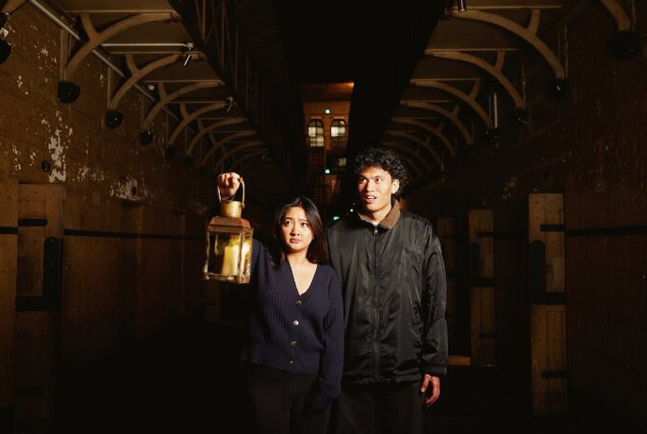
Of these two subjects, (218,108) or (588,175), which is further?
(218,108)

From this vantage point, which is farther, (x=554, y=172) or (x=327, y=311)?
(x=554, y=172)

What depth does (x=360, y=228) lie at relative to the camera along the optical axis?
2.72 metres

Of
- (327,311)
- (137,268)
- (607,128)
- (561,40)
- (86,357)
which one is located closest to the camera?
(327,311)

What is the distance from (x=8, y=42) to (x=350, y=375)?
3.81m

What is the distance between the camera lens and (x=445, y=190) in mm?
9979

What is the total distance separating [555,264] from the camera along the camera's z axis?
4907 millimetres

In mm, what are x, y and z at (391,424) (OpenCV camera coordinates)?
(348, 1058, 2580)

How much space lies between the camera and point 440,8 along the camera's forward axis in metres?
4.68

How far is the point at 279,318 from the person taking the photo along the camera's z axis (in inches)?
94.4

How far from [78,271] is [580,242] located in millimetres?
5389

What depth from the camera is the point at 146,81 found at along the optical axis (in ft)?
22.2

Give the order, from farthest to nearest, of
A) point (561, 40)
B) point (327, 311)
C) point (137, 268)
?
1. point (137, 268)
2. point (561, 40)
3. point (327, 311)

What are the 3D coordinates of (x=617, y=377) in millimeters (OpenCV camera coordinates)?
(2336, 1280, 4054)

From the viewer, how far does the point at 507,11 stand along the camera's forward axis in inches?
196

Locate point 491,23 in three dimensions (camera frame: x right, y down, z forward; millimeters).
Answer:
(1563, -1803, 4689)

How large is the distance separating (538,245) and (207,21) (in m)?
4.38

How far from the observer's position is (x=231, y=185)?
2.07 metres

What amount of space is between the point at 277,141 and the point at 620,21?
11385mm

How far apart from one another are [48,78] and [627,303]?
18.1ft

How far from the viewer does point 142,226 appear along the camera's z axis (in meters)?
7.79

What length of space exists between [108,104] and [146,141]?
1279 millimetres

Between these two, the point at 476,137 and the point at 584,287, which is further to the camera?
the point at 476,137
